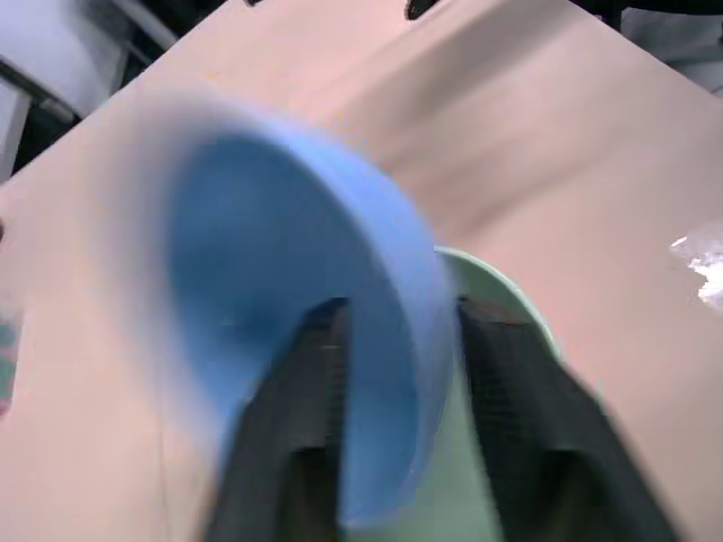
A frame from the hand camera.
Q: camera to the surface at (241, 425) distance pls
In millimetres, please. Digits only.
A: 63
Q: please estimate depth for the surface at (597, 291)
In millimetres, please. Digits only.
A: 220
Q: The surface at (650, 195) and the surface at (516, 367): which one is nearer to the camera?
A: surface at (516, 367)
Q: Straight-line distance, the surface at (650, 195) to the surface at (597, 291), in millimetres? Digits only.
A: 59
